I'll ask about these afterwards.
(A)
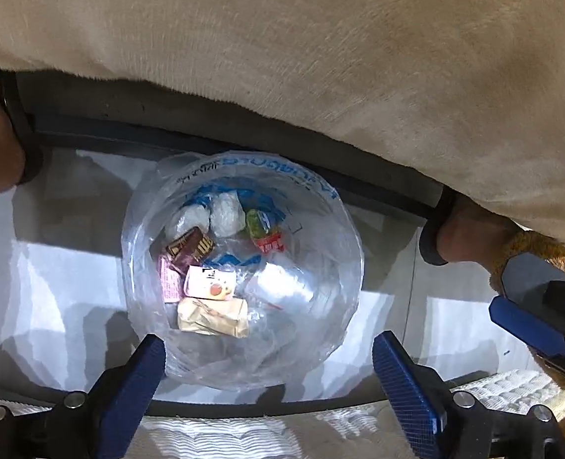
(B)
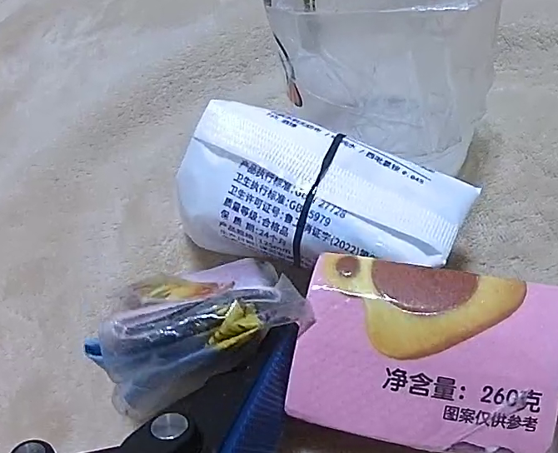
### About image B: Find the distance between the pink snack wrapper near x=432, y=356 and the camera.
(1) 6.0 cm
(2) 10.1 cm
2

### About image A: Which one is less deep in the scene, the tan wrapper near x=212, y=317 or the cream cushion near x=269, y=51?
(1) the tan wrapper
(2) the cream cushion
2

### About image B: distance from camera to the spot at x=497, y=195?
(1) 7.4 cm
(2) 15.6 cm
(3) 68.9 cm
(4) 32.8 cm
2

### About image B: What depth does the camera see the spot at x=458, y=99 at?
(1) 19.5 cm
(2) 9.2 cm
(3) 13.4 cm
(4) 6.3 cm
3

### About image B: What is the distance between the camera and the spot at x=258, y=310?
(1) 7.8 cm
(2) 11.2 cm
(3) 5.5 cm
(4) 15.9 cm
2

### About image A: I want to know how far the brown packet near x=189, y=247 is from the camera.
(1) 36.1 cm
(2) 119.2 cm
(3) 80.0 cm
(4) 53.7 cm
1

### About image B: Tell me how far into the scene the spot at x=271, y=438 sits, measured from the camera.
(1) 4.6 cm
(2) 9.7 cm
2

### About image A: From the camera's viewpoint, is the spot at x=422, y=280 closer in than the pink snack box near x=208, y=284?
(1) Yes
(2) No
2

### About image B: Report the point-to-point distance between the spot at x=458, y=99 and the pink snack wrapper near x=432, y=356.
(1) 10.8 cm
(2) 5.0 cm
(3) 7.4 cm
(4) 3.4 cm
3

